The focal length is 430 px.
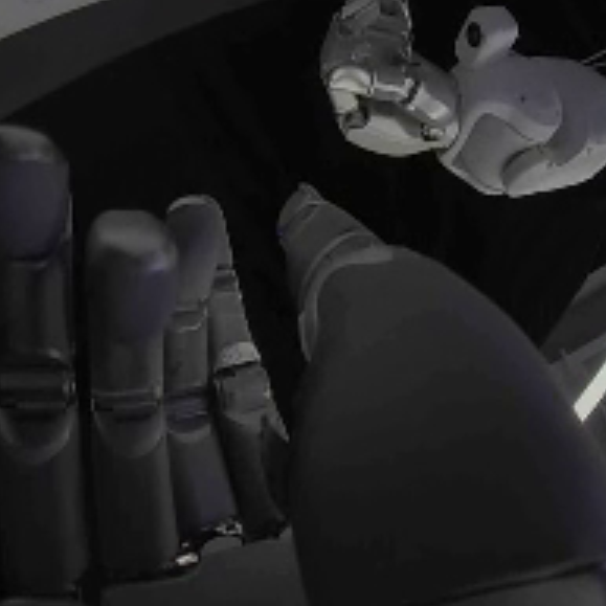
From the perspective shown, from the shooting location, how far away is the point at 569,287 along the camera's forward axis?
128.2cm

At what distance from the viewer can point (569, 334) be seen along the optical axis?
257.6 cm

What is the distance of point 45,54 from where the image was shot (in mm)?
281

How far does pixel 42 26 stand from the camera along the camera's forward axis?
0.242 meters
